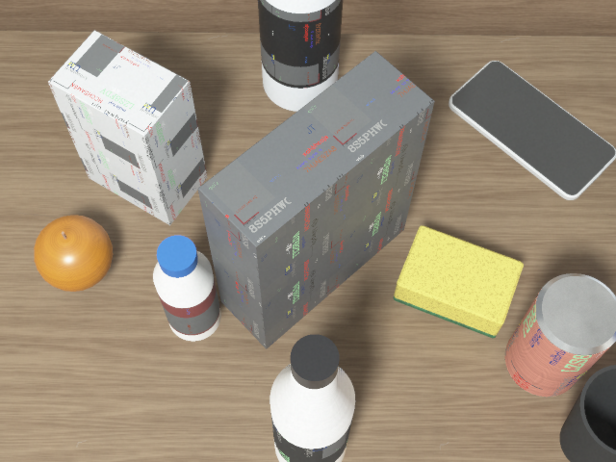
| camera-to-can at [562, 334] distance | 27 inches |
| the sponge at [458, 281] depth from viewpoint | 31 inches |
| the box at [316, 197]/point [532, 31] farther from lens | Point [532, 31] |
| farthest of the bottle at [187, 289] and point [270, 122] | Point [270, 122] |
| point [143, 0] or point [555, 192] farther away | Point [143, 0] |
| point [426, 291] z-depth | 31 inches |
